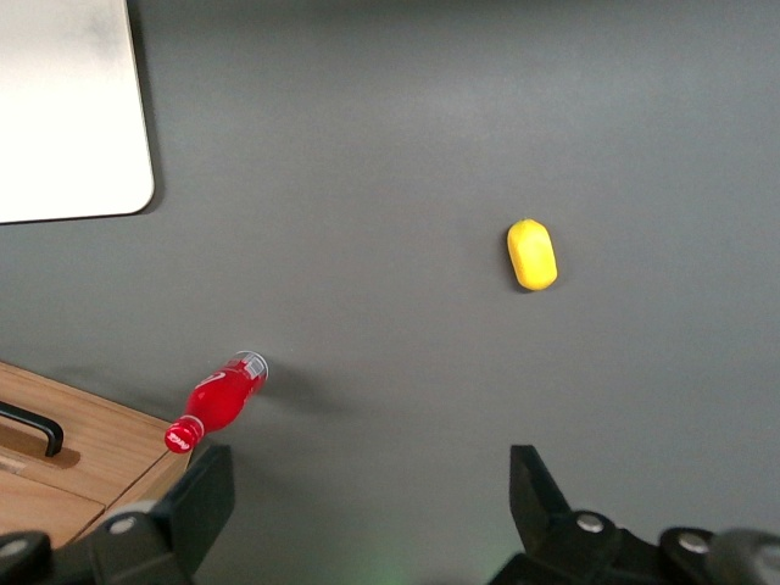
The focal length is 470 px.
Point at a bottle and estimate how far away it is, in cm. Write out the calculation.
Pixel: (217, 399)
Edges: (198, 385), (232, 419)
Size in the image = √((232 − 198)² + (419 − 385)²) = 48 px
True size ≈ 5.0 cm
Depth = focal length × true size ÷ size in the image = 470 × 5.0 ÷ 48 = 49.0 cm
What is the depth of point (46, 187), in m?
0.545
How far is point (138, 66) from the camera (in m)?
0.523
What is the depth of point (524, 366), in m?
0.592
